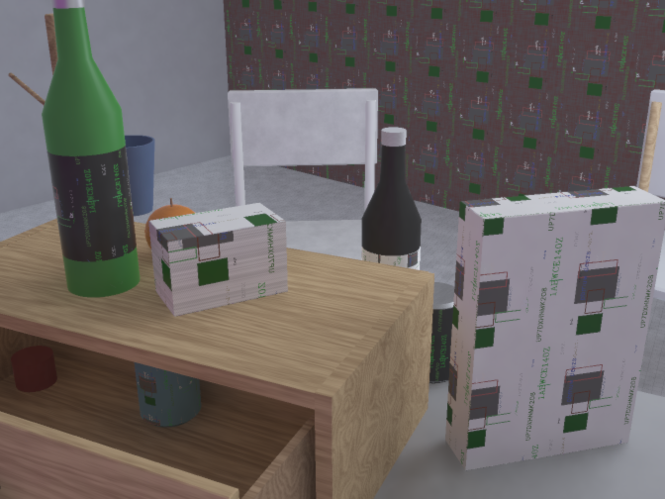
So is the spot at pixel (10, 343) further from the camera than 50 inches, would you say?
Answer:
No
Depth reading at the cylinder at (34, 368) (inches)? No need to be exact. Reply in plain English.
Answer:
Approximately 35 inches.
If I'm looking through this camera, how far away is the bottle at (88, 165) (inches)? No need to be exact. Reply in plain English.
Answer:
Depth: 28 inches.
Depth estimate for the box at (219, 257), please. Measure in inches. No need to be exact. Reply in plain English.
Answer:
29 inches or so.
